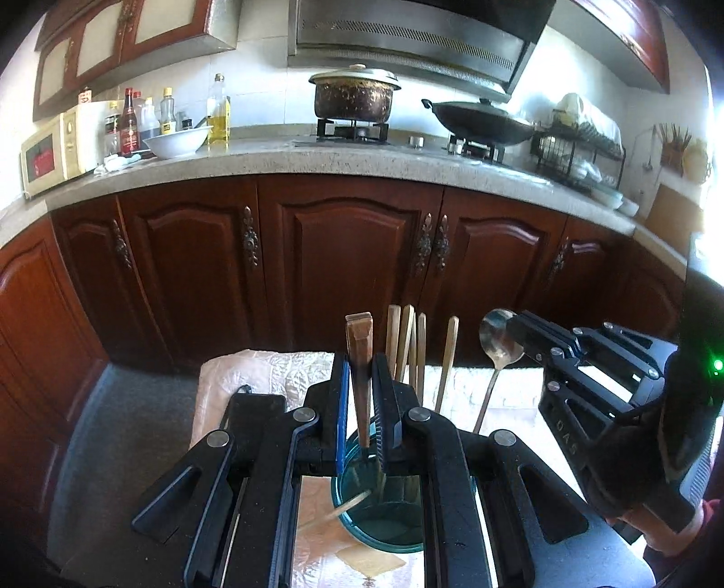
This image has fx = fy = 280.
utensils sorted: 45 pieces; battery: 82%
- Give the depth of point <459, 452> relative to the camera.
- 6.0cm
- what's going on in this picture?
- a black gripper is holding a wooden stick-like utensil over a teal container on a cloth-covered surface, with a kitchen counter and dark wood cabinets behind it.
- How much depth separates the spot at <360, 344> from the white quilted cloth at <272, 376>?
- 23.7cm
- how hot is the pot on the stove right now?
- can't tell the pot's temperature from a photo.
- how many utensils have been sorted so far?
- 45 pieces have been sorted.
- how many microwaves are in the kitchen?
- just one
